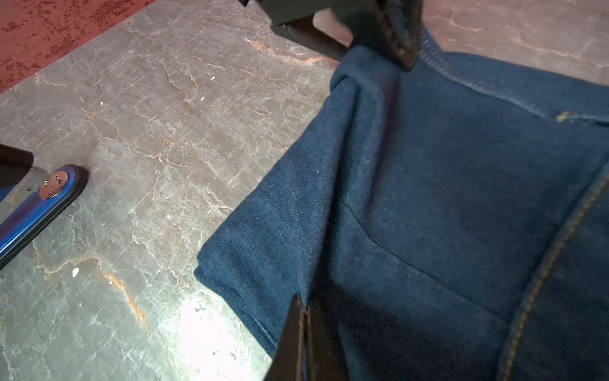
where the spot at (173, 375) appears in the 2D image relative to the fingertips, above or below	below
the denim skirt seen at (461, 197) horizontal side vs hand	right
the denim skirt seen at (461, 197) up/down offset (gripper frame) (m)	up: 0.028
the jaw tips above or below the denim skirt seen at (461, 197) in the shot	below
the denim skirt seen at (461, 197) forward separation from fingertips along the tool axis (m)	0.040
